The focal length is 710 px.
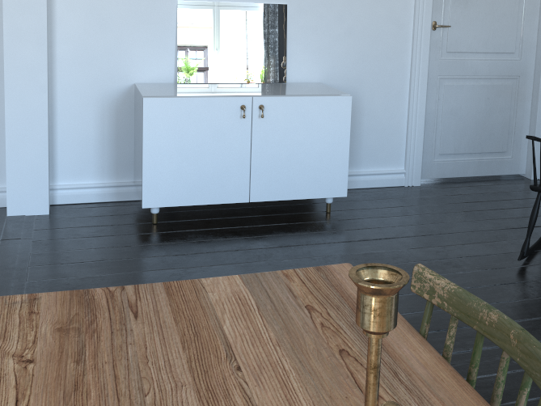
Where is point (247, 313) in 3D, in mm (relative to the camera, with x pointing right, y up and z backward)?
(-43, -211, -1440)

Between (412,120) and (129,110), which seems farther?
(412,120)

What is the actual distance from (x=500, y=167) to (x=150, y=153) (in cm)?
272

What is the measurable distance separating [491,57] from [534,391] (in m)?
3.04

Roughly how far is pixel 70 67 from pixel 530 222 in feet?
8.93

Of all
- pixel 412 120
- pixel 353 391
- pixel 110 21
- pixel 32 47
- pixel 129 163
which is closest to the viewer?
pixel 353 391

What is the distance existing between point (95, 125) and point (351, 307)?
3188mm

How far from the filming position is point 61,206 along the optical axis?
4.37 metres

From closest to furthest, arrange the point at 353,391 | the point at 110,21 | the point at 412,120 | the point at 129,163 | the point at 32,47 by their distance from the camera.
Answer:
the point at 353,391, the point at 32,47, the point at 110,21, the point at 129,163, the point at 412,120

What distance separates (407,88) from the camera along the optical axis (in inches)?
189

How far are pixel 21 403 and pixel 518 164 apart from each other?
475 cm

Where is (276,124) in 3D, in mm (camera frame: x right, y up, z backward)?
(36, 447, -4045)

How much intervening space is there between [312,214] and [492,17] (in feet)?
6.53

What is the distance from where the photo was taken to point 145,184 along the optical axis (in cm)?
395

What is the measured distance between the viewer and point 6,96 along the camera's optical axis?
13.0 ft

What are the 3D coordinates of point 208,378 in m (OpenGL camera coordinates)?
(-0.10, -0.28, -1.22)

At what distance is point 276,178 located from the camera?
4142 mm

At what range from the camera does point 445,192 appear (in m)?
4.88

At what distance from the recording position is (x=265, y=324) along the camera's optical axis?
140 cm

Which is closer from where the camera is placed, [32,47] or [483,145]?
[32,47]

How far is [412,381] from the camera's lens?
1.21 m

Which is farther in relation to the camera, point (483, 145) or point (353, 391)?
point (483, 145)

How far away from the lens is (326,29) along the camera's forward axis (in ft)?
14.9
